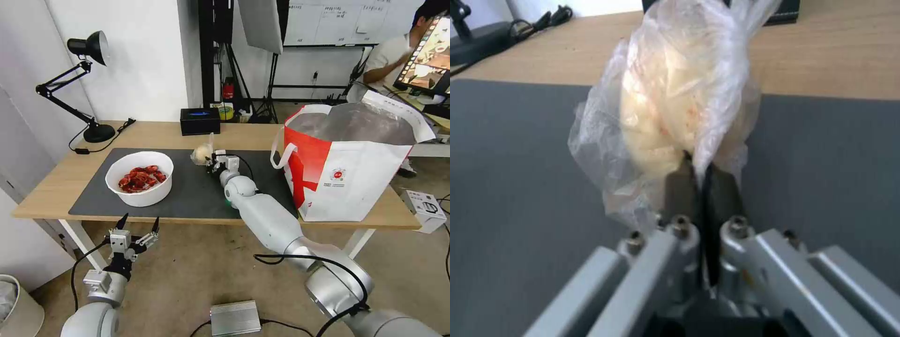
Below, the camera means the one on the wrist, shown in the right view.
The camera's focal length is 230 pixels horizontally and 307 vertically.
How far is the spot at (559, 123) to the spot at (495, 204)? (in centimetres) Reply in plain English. The distance is about 8.3 cm.
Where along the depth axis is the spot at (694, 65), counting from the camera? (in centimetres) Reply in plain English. The depth is 12.8 cm.
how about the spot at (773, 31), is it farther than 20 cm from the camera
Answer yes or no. yes
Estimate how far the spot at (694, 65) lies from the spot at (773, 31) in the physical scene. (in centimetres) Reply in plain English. Somewhere around 21.6 cm.
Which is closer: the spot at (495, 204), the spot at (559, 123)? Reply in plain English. That would be the spot at (495, 204).
